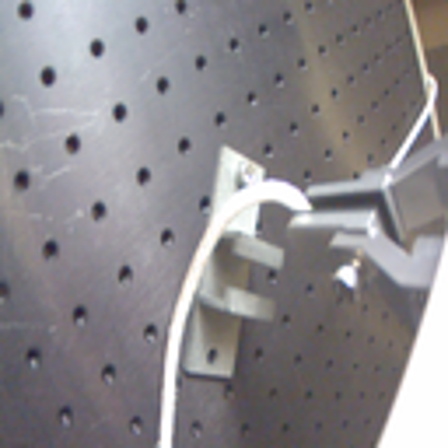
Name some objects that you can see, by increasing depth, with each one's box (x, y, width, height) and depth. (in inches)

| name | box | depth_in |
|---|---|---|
| gray metal bracket | [182, 147, 102, 231] | 6.3 |
| black perforated metal board | [0, 0, 424, 448] | 6.6 |

